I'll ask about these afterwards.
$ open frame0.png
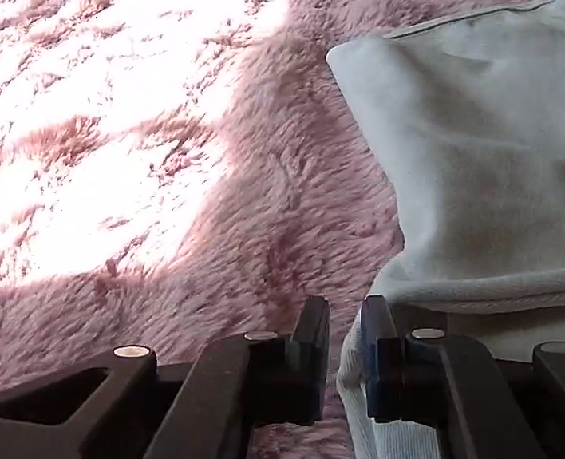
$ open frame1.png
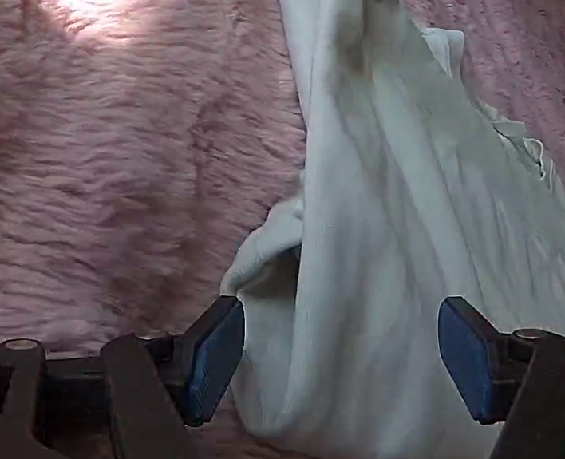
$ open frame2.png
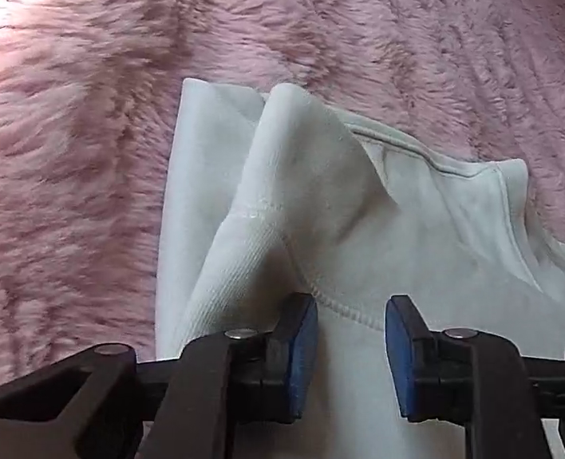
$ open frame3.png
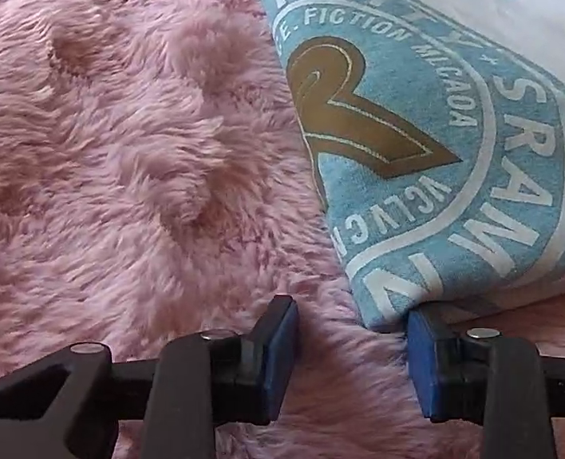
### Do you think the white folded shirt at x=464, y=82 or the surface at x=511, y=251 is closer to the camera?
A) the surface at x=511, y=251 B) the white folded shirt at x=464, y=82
A

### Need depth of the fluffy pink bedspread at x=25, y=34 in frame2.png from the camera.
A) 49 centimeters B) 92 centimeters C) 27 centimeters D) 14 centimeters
D

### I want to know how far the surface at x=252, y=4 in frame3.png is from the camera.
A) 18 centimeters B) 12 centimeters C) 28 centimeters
C

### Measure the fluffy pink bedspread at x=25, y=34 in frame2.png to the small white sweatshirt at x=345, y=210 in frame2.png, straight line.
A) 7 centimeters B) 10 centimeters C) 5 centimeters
B

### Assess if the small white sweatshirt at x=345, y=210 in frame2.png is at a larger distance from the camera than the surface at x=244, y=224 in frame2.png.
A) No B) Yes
B

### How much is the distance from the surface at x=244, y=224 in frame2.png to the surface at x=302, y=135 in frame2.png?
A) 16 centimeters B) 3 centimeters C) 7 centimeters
B

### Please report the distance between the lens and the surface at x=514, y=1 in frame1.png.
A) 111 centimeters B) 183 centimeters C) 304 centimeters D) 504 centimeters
A

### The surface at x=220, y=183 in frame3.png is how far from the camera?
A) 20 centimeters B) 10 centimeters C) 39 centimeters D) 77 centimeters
A

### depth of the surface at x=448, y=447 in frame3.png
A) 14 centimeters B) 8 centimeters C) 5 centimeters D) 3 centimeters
A

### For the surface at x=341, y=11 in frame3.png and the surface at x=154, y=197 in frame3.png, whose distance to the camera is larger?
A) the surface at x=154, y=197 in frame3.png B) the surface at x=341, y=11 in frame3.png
B

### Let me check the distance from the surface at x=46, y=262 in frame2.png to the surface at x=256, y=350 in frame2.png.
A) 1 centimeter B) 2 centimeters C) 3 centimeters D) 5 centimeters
D

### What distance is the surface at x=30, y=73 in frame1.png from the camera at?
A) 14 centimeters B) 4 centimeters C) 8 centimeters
A

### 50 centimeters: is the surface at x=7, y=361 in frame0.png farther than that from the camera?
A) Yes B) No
B

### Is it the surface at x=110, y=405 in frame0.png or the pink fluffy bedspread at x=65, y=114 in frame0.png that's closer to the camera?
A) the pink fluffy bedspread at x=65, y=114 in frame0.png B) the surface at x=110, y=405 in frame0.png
B

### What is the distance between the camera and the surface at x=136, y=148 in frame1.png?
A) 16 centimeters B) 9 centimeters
A

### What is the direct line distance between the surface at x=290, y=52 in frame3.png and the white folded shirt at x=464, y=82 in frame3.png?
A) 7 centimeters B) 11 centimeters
A

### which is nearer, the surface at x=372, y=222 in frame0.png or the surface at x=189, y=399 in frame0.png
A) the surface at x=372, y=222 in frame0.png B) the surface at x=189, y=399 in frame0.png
B

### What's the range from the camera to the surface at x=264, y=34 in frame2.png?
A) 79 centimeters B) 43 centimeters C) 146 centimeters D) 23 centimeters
D

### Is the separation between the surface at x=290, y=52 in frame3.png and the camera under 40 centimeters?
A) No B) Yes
B

